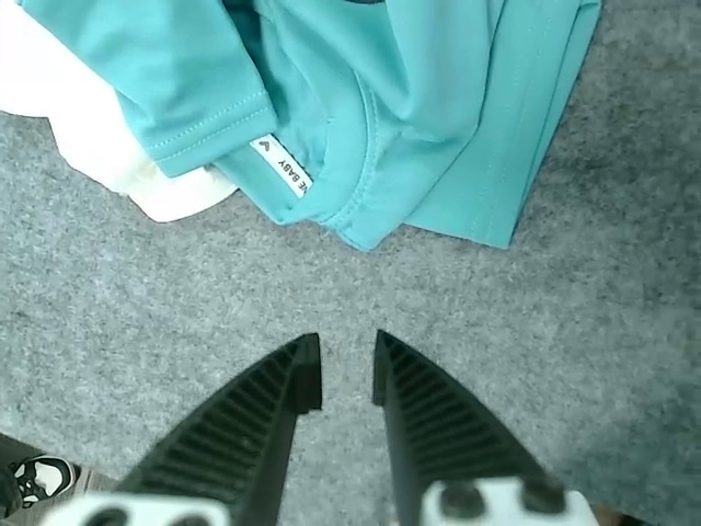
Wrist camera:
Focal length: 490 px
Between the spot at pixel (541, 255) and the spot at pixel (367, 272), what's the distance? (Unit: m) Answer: About 0.081 m.
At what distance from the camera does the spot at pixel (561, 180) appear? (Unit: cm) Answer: About 22.1 cm.
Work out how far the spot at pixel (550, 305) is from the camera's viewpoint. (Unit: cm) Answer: About 23.0 cm.
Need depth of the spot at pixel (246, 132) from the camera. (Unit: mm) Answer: About 216 mm.
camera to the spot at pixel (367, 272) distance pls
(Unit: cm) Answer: About 24.2 cm.
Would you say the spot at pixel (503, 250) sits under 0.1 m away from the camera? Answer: No.
